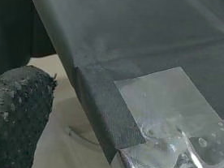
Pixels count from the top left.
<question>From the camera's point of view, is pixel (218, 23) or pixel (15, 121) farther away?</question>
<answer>Pixel (218, 23)</answer>
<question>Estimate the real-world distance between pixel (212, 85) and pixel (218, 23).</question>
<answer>8.0 centimetres</answer>
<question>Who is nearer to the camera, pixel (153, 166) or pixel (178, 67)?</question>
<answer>Pixel (153, 166)</answer>
